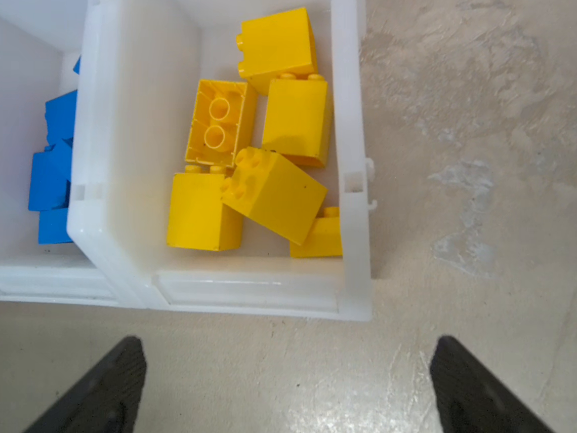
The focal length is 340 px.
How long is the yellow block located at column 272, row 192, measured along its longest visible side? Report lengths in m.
Around 0.05 metres
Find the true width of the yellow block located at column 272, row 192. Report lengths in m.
Around 0.03 metres
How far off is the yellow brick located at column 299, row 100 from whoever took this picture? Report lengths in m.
Around 0.18 metres
